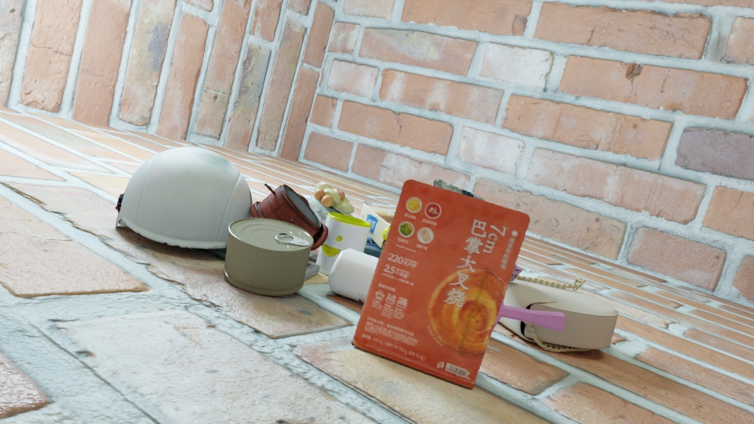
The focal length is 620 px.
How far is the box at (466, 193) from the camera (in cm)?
104.4
